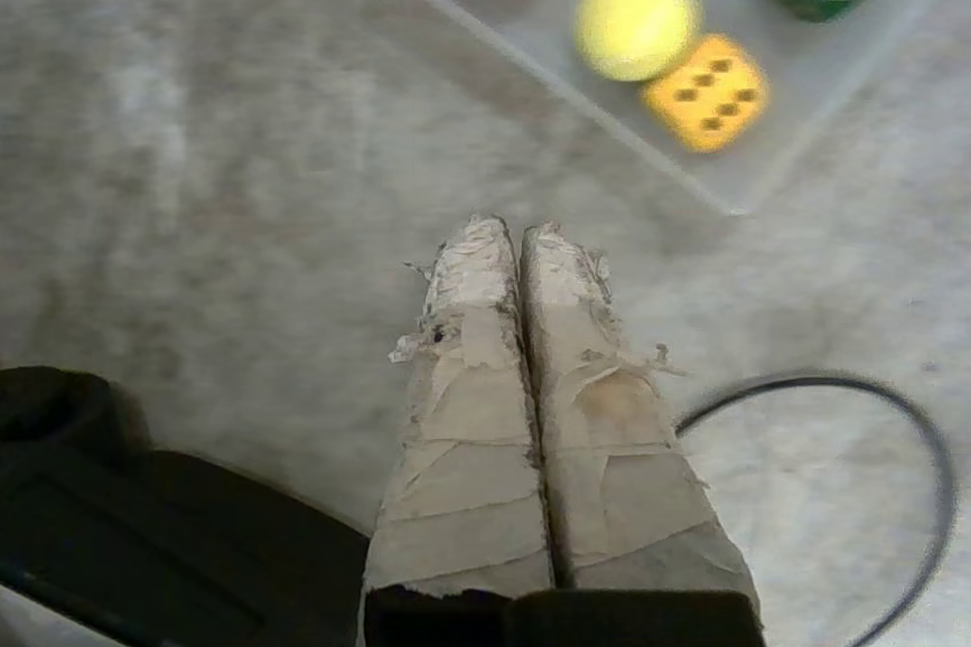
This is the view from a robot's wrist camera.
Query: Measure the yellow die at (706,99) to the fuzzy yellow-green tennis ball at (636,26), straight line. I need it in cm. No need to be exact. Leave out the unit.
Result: 6
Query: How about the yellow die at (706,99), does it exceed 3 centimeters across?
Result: yes
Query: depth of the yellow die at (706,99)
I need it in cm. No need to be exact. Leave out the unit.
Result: 38
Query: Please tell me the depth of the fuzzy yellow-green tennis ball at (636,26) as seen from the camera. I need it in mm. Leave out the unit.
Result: 368
